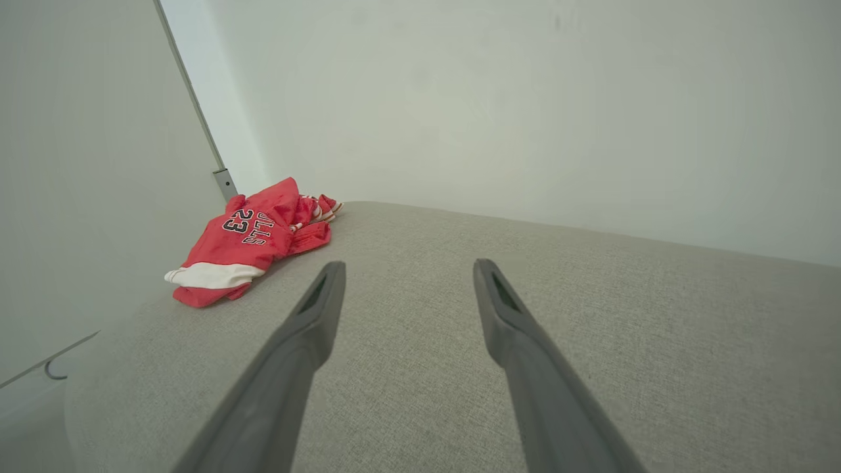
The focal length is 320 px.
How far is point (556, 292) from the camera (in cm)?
28.2
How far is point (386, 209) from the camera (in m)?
0.557
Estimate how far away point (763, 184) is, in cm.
39.4
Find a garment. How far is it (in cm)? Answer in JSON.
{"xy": [267, 228], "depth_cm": 41.7}
